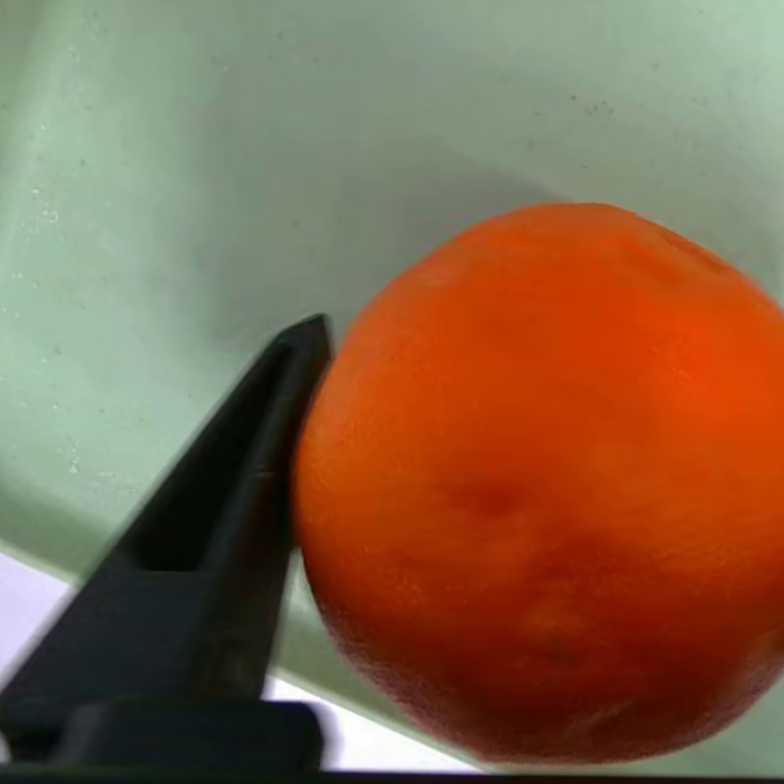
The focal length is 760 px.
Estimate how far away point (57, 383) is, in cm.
15.3
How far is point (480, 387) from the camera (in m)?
0.08
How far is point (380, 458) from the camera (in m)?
0.08
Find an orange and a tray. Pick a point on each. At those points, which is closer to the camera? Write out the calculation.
Orange: at (566, 487), depth ≈ 7.3 cm
Tray: at (241, 122), depth ≈ 13.6 cm
Depths: 7.3 < 13.6
Closer to the camera: orange
